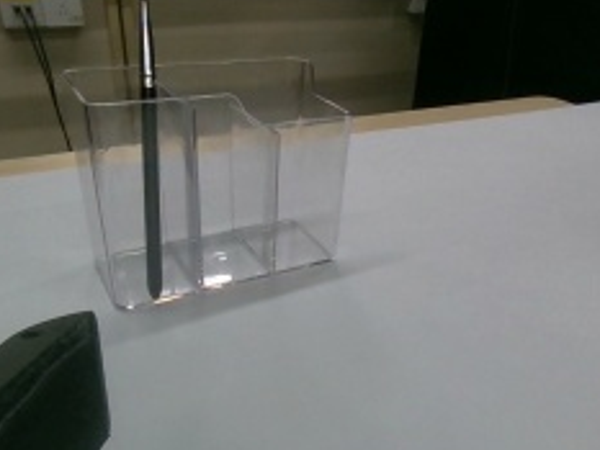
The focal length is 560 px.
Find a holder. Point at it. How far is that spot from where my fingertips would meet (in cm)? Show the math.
Where the fingertips would meet: at (357, 332), depth ≈ 11.4 cm
Holder: at (253, 135), depth ≈ 25.7 cm
Ahead = object depth − fingertip depth = 25.7 − 11.4 = 14.3 cm
Right of the fingertips ≈ -3.6 cm
Down from the fingertips ≈ -8.2 cm
Straight-line distance = √(ahead² + right² + down²) = √(14.3² + (-3.6)² + (-8.2)²) = 16.9 cm
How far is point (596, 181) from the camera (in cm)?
45.7
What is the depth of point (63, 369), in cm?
7.5
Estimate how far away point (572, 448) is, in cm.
22.1
